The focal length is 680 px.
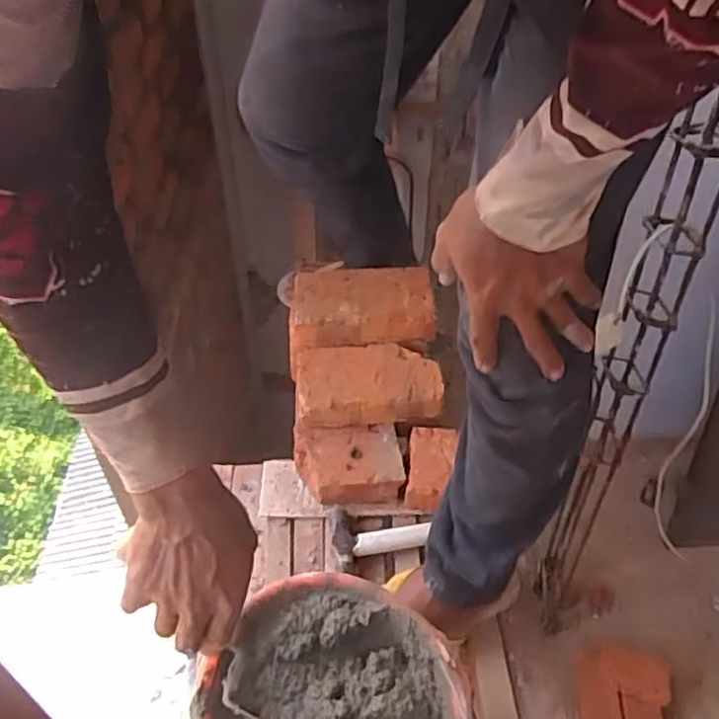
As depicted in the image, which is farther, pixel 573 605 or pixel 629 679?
pixel 573 605

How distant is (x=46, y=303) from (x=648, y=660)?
2.529 meters

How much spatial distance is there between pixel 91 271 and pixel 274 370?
91.93 inches

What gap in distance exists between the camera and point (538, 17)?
1.535 feet

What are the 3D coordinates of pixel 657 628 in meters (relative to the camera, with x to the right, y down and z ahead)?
(1.110, 1.003, 2.552)

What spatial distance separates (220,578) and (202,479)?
72 millimetres

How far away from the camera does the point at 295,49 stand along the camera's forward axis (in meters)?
0.698

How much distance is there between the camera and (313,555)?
0.897 m

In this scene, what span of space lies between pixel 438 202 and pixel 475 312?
1.679 meters

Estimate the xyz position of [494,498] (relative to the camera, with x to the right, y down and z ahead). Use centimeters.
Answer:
(12.6, 13.0, 64.1)

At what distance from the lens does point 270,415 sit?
2.689 meters

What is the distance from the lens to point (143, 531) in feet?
1.604

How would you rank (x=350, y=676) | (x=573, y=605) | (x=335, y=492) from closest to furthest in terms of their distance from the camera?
(x=350, y=676)
(x=335, y=492)
(x=573, y=605)

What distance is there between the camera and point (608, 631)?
2.587 meters

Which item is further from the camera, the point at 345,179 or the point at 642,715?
the point at 642,715

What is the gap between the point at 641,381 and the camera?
1.484 meters

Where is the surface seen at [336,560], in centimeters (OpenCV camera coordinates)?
(-2.9, 25.3, 86.3)

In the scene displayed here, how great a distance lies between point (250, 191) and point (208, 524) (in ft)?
5.629

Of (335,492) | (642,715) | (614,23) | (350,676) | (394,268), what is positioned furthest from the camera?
(642,715)

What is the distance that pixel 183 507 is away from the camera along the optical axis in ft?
1.544

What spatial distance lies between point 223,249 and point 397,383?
128.6 cm

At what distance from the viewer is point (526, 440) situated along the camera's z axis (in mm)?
609

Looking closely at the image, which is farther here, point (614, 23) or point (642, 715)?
point (642, 715)
